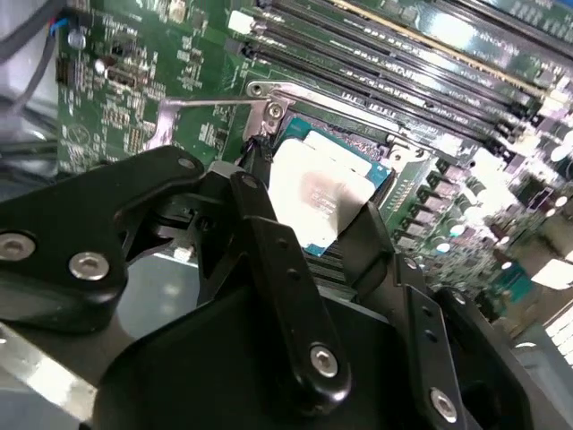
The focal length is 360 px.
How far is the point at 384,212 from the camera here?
0.715ft

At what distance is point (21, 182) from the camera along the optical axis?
0.759ft

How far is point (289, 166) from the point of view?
143 millimetres

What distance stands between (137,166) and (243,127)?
0.10m

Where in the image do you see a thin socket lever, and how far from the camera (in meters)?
[215, 102], 0.181 meters

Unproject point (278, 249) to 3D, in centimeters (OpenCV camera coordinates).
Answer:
(-0.2, 0.9, 8.6)

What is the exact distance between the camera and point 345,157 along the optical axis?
14.4 cm

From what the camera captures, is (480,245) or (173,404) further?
(480,245)

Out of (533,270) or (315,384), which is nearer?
(315,384)

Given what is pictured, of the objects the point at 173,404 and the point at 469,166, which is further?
the point at 469,166

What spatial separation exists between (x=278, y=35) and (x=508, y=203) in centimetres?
16.5

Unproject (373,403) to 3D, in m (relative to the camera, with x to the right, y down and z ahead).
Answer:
(0.017, 0.037, 0.069)

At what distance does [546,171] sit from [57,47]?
0.27m

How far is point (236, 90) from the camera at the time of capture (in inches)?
7.10

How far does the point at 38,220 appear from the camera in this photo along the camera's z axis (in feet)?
0.22

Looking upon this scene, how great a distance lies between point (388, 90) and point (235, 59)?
0.08 metres

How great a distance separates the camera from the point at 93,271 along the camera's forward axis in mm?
63

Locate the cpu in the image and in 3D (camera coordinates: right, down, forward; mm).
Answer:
(320,192), at (15, -8, 149)

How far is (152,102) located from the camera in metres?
0.18
